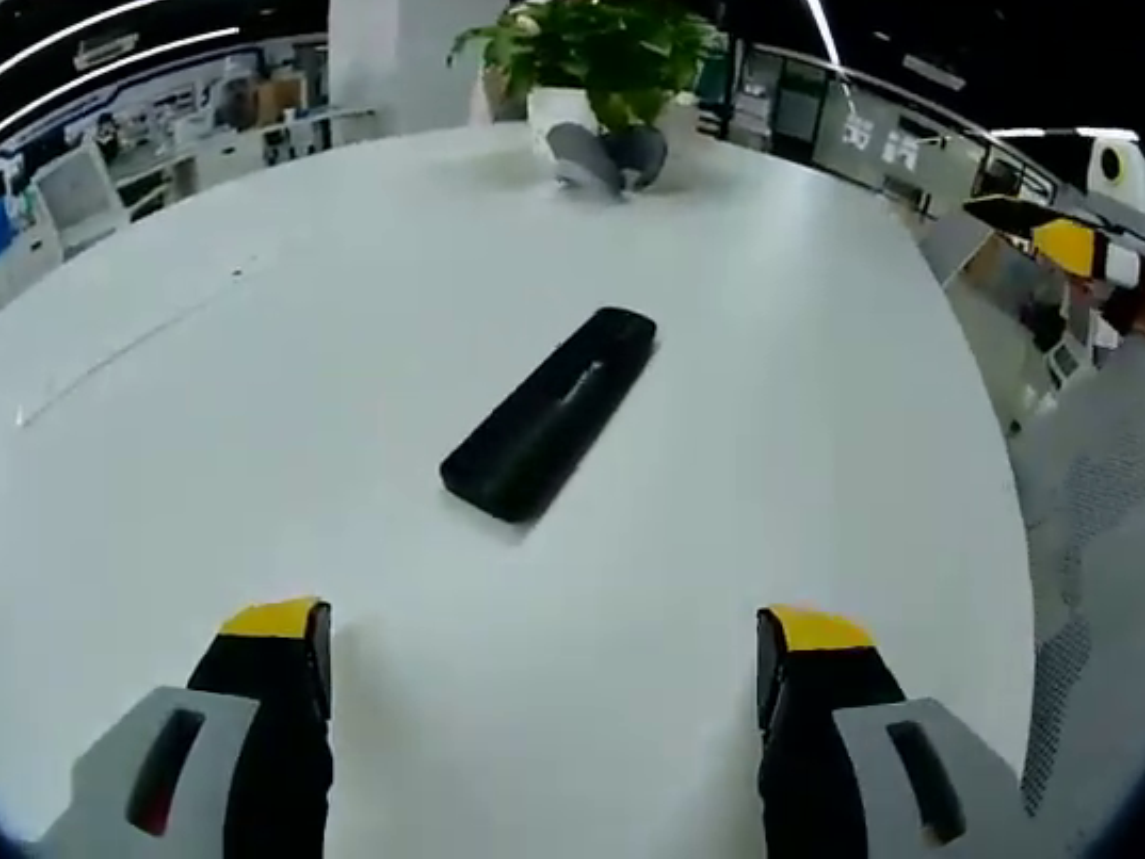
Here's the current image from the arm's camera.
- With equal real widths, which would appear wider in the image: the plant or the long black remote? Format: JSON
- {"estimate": "the long black remote"}
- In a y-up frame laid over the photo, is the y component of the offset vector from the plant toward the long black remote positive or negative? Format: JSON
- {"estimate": "negative"}
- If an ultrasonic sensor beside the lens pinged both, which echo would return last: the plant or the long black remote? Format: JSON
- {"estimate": "the plant"}
